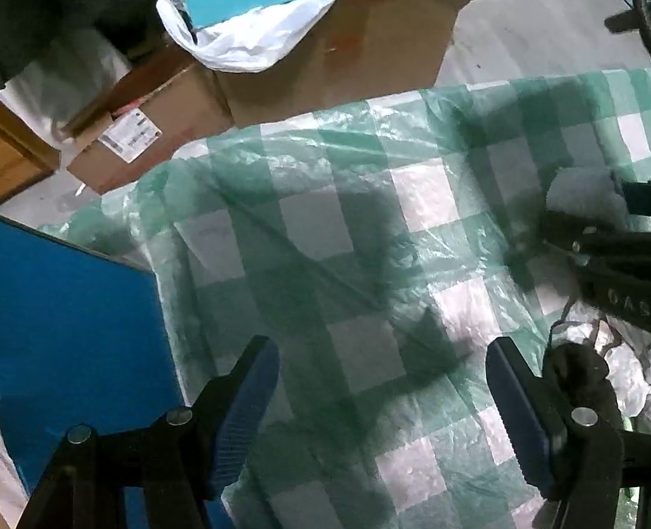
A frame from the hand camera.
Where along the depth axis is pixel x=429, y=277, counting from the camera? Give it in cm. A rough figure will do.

18 cm

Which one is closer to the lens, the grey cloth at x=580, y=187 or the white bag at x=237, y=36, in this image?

The grey cloth

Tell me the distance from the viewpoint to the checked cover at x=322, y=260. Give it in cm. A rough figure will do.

18 cm

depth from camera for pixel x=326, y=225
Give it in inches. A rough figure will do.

7 in

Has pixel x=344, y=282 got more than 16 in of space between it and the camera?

No

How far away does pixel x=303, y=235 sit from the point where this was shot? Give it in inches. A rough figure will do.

7 in

